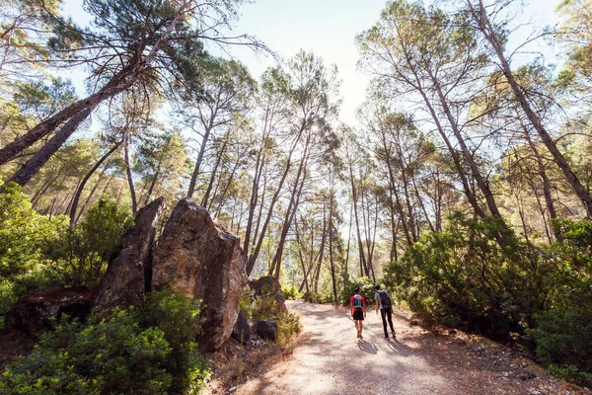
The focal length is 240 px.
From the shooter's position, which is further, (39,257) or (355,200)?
(355,200)

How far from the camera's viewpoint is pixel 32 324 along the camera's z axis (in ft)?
13.3

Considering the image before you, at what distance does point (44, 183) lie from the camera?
22094 millimetres

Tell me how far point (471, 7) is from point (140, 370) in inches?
469

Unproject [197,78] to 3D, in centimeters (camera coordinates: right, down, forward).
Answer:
(-321, -389, 789)

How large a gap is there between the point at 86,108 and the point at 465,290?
10.7 metres

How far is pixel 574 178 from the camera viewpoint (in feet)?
18.0

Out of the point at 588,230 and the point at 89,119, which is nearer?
the point at 588,230

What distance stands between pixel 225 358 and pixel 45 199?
104ft

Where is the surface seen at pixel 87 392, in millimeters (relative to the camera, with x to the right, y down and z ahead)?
(-2292, 2141, 2648)

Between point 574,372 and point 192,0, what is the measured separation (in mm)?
12657

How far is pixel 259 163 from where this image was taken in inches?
557

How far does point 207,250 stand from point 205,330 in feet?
6.01

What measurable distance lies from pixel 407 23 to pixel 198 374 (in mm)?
12930

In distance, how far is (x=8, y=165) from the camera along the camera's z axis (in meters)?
21.2

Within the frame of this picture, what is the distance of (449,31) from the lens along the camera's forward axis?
8812 mm

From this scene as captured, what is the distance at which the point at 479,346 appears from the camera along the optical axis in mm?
5727

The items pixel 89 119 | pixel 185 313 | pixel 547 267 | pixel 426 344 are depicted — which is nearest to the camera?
pixel 185 313

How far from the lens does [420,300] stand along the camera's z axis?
7719 mm

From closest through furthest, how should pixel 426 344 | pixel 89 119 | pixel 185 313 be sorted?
pixel 185 313 → pixel 426 344 → pixel 89 119

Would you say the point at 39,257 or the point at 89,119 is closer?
the point at 39,257

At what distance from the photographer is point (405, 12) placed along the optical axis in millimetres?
9727

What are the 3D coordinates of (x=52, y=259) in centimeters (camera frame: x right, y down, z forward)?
(-471, 119, 467)
